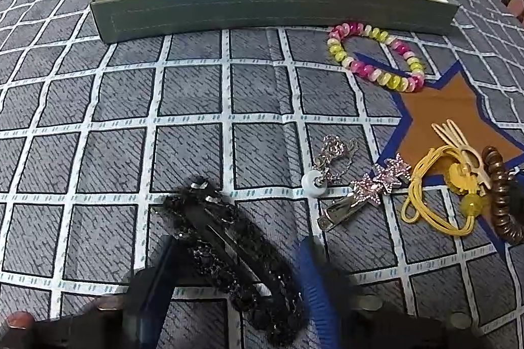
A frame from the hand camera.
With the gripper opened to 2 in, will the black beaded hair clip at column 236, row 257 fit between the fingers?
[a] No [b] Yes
[b] Yes

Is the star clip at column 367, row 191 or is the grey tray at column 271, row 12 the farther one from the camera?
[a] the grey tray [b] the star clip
[a] the grey tray

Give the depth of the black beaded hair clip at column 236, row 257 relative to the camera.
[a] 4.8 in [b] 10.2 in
[a] 4.8 in

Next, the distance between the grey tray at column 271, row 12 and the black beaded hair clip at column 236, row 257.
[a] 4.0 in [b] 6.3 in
[b] 6.3 in

